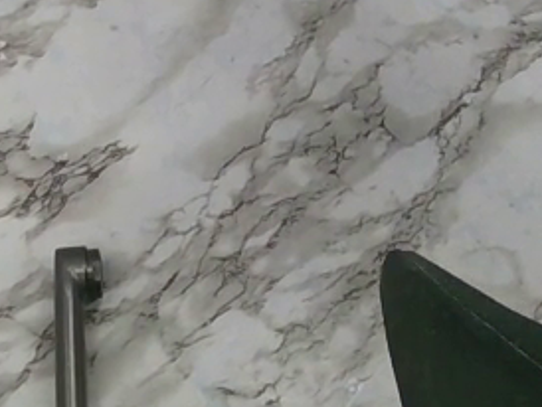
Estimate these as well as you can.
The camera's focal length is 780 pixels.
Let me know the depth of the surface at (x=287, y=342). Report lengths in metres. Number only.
0.374
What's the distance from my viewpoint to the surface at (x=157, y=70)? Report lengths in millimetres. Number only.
433
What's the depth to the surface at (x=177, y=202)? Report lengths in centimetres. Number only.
39.8
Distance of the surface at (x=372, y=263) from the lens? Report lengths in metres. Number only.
0.398
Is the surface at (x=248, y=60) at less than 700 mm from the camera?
Yes.
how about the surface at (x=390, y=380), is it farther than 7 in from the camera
Yes.
